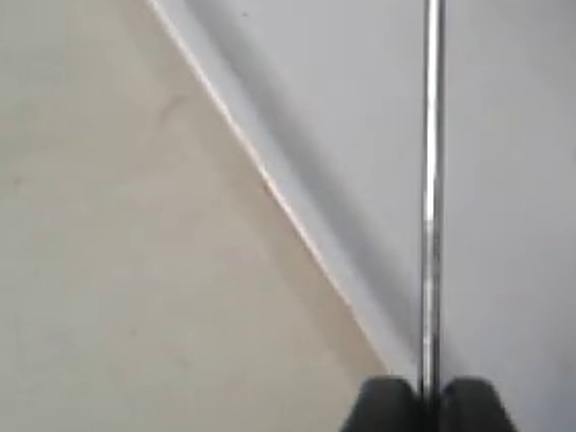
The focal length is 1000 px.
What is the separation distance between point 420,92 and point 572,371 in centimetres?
6.7

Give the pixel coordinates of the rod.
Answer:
(430, 68)

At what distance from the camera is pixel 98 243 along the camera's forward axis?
0.617ft

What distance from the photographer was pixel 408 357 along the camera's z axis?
7.48 inches

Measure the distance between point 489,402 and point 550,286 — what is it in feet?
0.346

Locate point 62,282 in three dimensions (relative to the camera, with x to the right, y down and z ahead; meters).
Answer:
(-0.039, 0.012, 0.185)

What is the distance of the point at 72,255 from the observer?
18.7cm

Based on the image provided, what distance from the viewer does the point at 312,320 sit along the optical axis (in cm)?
19.4

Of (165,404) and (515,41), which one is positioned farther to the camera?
(515,41)

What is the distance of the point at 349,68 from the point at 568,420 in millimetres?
86

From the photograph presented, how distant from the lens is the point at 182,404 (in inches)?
7.23

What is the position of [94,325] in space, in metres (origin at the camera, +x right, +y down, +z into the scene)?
(-0.034, 0.019, 0.184)

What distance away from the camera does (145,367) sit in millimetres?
184

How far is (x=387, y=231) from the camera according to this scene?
0.660 feet

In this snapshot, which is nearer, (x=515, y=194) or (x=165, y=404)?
(x=165, y=404)

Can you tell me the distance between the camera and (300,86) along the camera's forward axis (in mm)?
205
